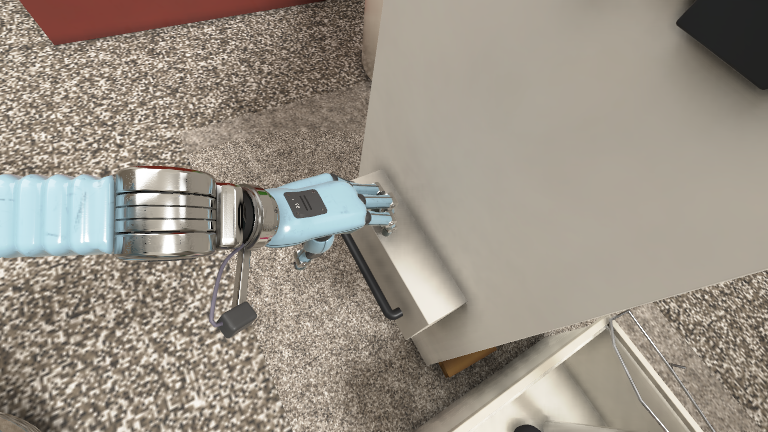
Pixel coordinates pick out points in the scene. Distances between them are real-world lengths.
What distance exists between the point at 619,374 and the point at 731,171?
694 millimetres

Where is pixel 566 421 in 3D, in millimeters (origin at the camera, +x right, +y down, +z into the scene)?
(424, 477, 775)

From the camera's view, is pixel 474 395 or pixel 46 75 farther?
pixel 46 75

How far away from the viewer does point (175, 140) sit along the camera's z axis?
98.6cm

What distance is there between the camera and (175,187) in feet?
0.79

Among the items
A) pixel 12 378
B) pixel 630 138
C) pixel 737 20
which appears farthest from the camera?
pixel 12 378

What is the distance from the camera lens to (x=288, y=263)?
859 mm

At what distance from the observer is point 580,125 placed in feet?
0.78

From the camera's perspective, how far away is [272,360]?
75.1 centimetres

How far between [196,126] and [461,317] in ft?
3.13

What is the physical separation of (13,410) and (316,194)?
81.0 centimetres

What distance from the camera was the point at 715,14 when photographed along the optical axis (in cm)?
14.9

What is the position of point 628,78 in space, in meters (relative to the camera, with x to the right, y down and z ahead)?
(0.148, -0.083, 0.202)

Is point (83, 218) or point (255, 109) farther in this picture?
point (255, 109)

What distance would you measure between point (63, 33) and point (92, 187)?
1300 mm

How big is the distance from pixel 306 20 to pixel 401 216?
116.4cm

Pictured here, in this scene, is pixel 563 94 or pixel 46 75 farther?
pixel 46 75

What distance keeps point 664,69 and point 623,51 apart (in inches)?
0.99

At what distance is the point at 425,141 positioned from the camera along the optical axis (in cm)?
42.6

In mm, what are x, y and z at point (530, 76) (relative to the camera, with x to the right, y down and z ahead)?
(114, -108, 259)

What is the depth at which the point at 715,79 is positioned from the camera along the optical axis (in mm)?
168

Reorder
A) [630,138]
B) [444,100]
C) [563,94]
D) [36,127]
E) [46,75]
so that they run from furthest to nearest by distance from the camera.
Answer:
[46,75]
[36,127]
[444,100]
[563,94]
[630,138]

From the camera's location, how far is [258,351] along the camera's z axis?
0.76 metres
